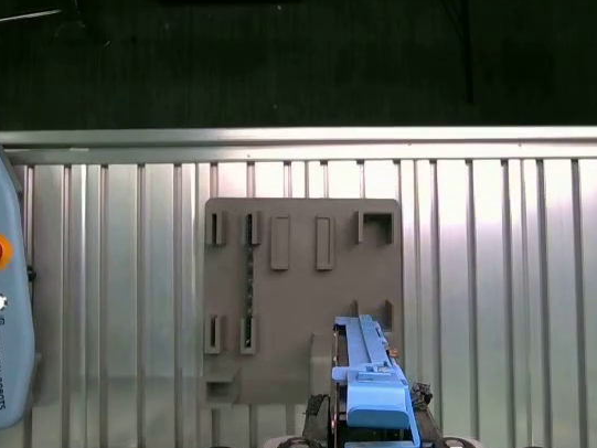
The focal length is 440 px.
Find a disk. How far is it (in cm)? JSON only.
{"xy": [365, 364], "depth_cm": 16.0}
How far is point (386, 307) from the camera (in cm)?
45.8
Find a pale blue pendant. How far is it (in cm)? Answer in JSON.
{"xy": [4, 327], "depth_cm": 42.0}
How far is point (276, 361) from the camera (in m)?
0.458
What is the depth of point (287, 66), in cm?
128.5
